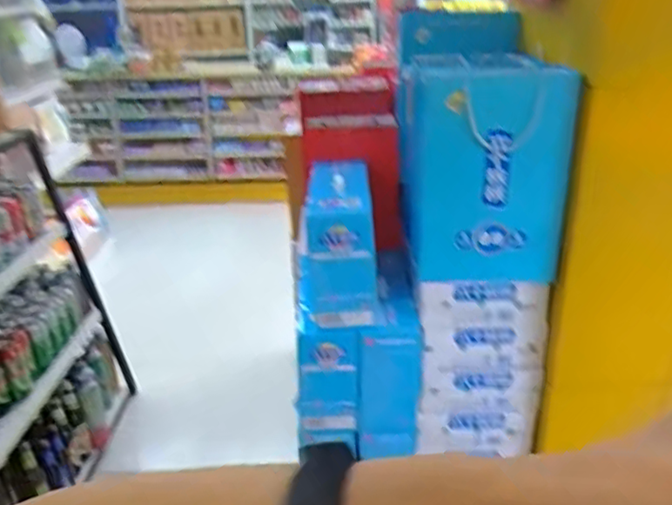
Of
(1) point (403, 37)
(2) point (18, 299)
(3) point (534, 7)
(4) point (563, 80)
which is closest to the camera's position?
(4) point (563, 80)

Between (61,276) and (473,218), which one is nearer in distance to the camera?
(473,218)

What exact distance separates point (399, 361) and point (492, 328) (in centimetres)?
19.7

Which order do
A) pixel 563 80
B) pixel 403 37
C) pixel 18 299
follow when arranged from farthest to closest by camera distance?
pixel 18 299
pixel 403 37
pixel 563 80

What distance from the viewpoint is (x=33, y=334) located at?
168.3 centimetres

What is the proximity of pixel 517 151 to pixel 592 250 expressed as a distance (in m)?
0.269

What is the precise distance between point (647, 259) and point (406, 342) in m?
0.486

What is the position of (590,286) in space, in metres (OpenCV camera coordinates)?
(0.500, 0.068, 1.233)

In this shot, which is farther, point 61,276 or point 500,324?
point 61,276

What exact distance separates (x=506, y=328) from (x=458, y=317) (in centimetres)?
10.1

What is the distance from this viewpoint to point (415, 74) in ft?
3.881

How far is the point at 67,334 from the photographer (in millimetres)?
1874

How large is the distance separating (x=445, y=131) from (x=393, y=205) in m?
0.362

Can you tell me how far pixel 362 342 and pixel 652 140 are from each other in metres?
0.637

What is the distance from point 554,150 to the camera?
1.110 m

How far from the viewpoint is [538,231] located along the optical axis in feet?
3.860

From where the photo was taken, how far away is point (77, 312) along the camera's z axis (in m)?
1.894

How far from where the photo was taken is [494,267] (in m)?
1.204

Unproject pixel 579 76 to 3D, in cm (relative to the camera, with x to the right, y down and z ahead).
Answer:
(41.2, -29.9, 106.4)

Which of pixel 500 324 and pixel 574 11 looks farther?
pixel 500 324

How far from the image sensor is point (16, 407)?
163.1 centimetres

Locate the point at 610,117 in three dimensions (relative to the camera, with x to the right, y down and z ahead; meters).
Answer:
(0.480, -0.235, 1.096)

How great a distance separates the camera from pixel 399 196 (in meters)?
1.413
